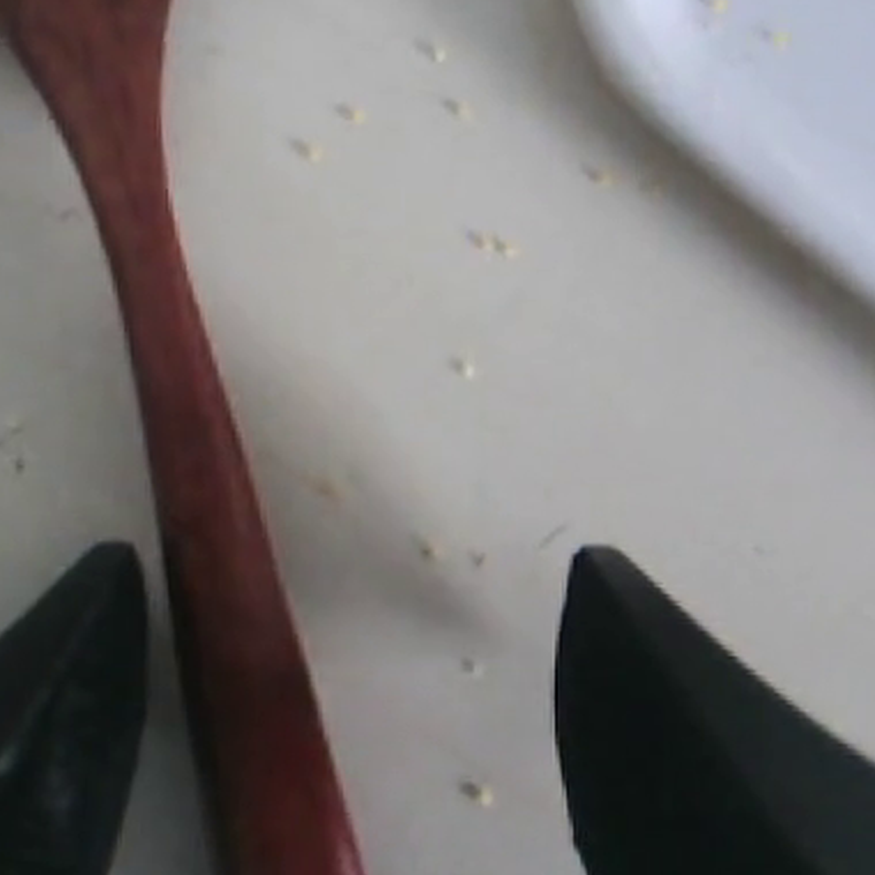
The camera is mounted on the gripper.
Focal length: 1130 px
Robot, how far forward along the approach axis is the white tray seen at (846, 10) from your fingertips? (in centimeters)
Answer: 6.1 cm
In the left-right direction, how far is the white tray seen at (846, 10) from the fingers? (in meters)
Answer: 0.068 m right
